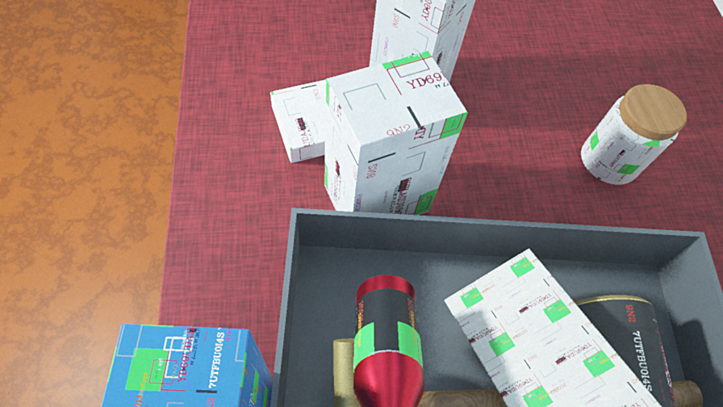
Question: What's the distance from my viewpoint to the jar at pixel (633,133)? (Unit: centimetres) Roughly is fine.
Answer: Approx. 52 cm

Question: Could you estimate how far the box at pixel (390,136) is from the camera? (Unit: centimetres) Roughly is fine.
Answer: Approx. 39 cm

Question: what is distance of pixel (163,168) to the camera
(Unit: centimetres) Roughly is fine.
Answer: Approx. 148 cm

